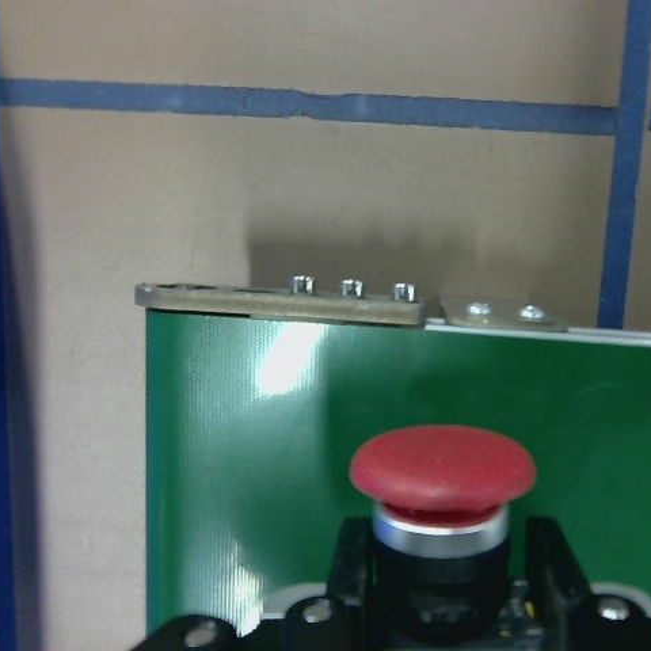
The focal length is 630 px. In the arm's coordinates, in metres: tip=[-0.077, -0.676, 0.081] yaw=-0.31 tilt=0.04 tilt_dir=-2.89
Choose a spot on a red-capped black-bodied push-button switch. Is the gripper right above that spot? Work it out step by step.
Red-capped black-bodied push-button switch: at (444, 469)
Going straight down, the gripper lands at: (457, 553)
Gap right in the image ≈ -0.003 m
Gap up in the image ≈ 0.028 m
Image right, in the arm's axes = (cos(yaw), sin(yaw)) = (cos(-0.31), sin(-0.31)) = (0.952, -0.305)
Image up, in the arm's axes = (-sin(yaw), cos(yaw)) = (0.305, 0.952)
Move = gap right * image right + gap up * image up = -0.003 * (0.952, -0.305) + 0.028 * (0.305, 0.952) = (0.006, 0.028) m
New position = tip + move = (-0.077, -0.676) + (0.006, 0.028) = (-0.071, -0.648) m
Distance to move = sqrt(0.006^2 + 0.028^2) = 0.029 m
Lined up (within 0.02 m)? 0.029 >= 0.02, so no
